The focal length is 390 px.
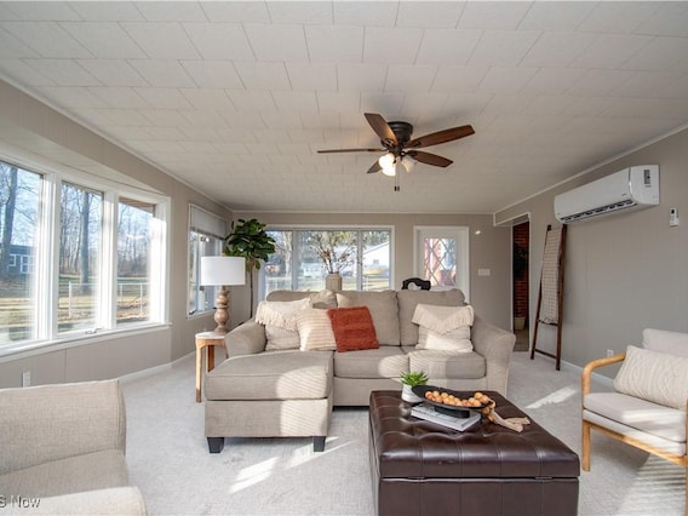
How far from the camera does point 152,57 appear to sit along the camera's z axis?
2274 mm

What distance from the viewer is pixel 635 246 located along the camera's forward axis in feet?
12.1

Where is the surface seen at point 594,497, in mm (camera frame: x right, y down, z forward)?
(1288, 1231, 1953)

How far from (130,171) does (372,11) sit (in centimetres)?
321

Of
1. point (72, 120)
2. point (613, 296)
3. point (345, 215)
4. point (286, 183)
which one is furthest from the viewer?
point (345, 215)

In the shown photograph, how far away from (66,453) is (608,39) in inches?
122

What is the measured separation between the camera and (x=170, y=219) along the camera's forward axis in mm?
4918

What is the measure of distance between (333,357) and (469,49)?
7.77 ft

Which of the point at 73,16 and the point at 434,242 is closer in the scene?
the point at 73,16

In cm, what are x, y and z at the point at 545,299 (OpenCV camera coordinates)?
(274, 57, 518)

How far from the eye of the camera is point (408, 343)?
367 centimetres

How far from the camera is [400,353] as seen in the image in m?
3.31

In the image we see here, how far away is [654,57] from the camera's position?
2.12 m

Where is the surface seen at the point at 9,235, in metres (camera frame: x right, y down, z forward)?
(-2.56, -0.17, 3.10)

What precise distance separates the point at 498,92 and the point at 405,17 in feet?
3.41

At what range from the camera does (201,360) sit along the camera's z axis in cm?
361

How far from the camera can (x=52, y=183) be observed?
3493 mm

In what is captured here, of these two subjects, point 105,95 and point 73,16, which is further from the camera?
point 105,95

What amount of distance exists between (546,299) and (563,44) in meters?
3.88

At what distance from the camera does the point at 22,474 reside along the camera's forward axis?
4.56 ft

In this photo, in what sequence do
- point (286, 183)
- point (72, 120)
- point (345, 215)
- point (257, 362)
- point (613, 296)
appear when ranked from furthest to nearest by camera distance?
point (345, 215), point (286, 183), point (613, 296), point (72, 120), point (257, 362)

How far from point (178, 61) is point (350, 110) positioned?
118 cm

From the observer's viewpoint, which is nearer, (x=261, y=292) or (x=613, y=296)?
(x=613, y=296)
